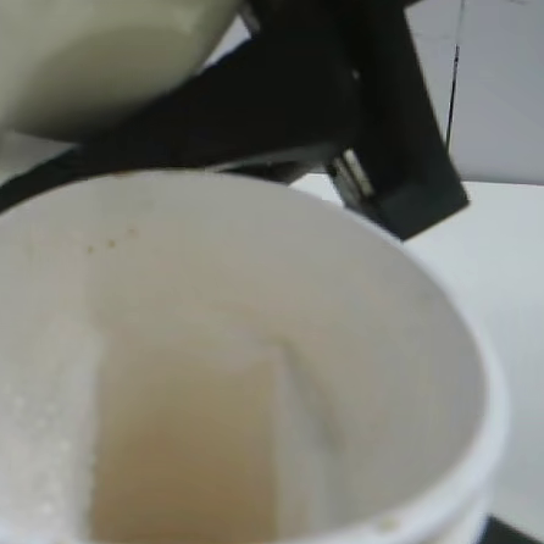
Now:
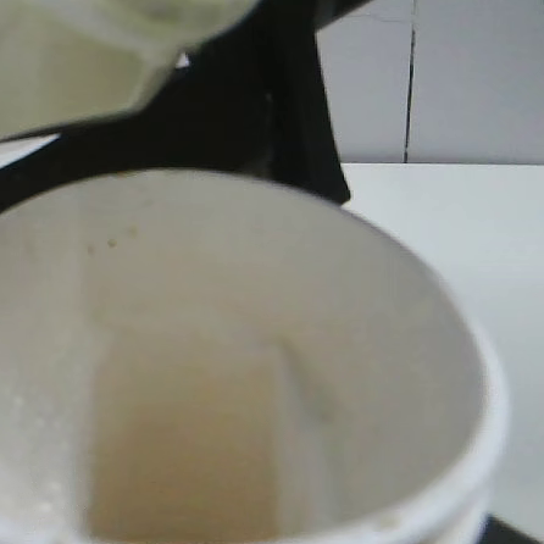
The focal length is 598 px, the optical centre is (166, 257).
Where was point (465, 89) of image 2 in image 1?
[507, 107]
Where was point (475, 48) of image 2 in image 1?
[519, 65]
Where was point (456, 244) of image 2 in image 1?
[494, 263]
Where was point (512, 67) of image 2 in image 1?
out of view
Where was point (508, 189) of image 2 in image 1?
out of view
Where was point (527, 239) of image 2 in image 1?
out of view
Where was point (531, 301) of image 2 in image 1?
out of view
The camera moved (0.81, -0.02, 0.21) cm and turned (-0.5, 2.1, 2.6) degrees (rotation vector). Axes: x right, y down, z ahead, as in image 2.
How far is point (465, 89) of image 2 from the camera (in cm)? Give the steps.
In image 1: (507, 107)
Lens distortion: small
With the camera's turn undone = (507, 107) rotated by (0.5, -2.1, -2.6) degrees = (472, 90)
Disparity in x = 472 − 465 = 7 px, too small to triangulate
Depth ≈ 59.6 cm
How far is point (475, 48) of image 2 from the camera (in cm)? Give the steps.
In image 1: (519, 65)
Lens distortion: small
With the camera's turn undone = (519, 65) rotated by (0.5, -2.1, -2.6) degrees = (482, 48)
Disparity in x = 482 − 475 = 7 px, too small to triangulate
Depth ≈ 57.6 cm
